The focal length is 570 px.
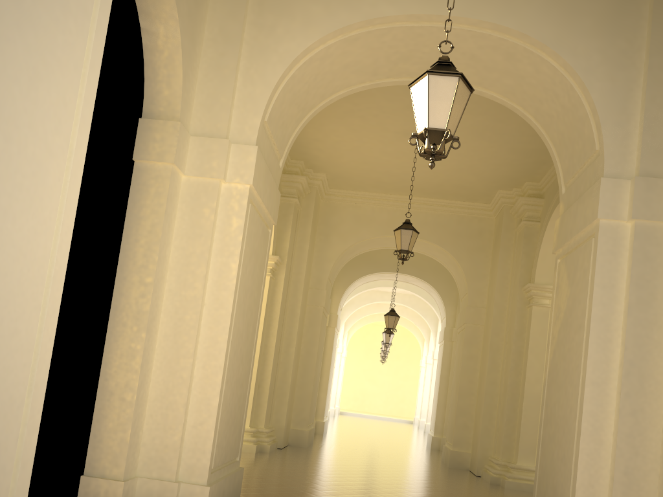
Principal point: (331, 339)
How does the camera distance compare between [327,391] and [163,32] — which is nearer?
[163,32]

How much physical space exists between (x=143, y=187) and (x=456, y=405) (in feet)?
33.8

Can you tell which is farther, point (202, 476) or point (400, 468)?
point (400, 468)

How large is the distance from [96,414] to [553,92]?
237 inches

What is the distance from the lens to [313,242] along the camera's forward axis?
1425cm

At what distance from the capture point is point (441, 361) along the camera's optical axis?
60.8 ft

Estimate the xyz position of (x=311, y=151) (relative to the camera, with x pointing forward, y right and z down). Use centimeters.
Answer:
(1233, -44, -409)

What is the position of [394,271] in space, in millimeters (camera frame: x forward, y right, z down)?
(18938, 2108, -2254)

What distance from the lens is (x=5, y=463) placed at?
8.22ft

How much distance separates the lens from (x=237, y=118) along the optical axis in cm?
609

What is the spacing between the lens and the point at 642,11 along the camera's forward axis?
231 inches

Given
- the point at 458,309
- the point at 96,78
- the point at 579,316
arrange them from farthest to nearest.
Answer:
1. the point at 458,309
2. the point at 579,316
3. the point at 96,78

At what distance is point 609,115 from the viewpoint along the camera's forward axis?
19.0 feet

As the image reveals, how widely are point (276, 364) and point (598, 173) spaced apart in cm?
860

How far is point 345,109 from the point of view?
10311 millimetres

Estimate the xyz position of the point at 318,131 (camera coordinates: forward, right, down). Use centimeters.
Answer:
(1132, -25, -415)

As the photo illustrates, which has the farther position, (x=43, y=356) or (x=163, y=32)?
(x=163, y=32)

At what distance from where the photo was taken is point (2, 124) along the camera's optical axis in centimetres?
223

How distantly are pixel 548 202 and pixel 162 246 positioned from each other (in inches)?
357

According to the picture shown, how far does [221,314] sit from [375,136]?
22.4 ft

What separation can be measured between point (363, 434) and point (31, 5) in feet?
63.8

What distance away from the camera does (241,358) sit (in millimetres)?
6571

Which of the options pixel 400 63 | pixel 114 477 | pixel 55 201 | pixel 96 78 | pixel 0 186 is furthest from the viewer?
pixel 400 63
